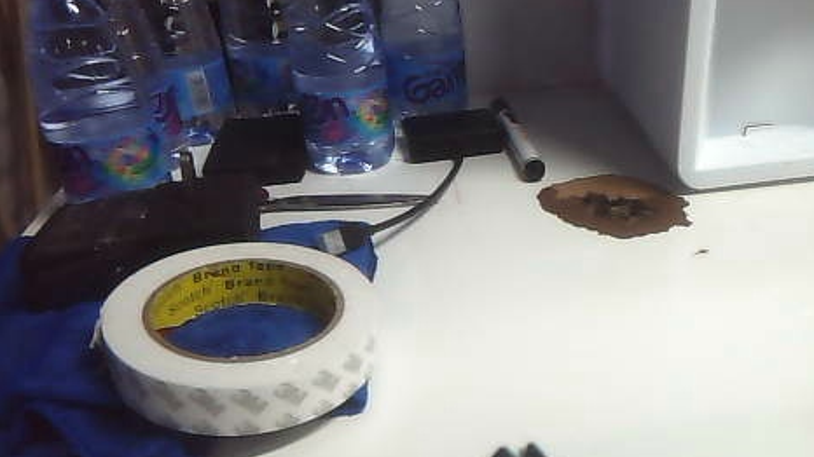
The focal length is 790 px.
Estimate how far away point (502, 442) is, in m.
0.34
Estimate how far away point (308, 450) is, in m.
0.34
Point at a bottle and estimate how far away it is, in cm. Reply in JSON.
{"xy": [423, 37], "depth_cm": 62.2}
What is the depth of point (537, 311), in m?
0.42
